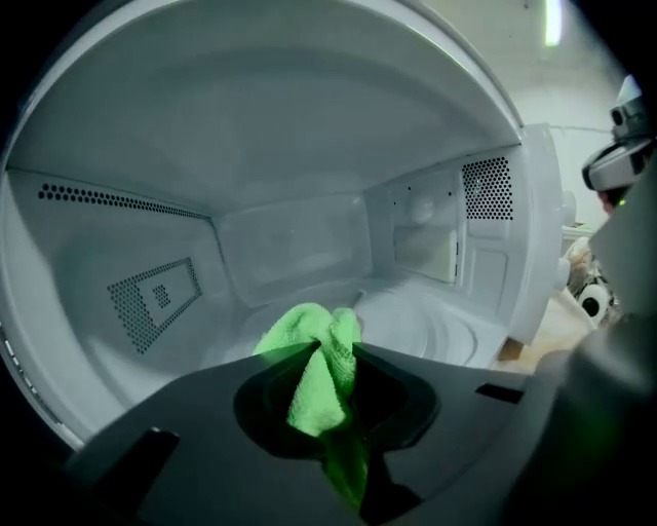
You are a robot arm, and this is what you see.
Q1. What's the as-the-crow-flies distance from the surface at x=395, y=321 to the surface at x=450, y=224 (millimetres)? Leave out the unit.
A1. 136

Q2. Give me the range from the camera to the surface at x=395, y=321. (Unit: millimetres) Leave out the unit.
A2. 183

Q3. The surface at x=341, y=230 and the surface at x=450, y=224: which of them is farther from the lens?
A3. surface at x=341, y=230

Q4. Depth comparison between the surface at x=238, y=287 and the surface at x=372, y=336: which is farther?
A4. surface at x=238, y=287

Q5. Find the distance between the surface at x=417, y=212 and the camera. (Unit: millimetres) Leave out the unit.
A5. 192

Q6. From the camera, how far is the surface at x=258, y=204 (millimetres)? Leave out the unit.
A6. 233

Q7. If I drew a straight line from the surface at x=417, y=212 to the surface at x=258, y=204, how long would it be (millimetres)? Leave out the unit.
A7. 243

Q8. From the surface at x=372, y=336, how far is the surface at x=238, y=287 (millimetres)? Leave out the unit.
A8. 228

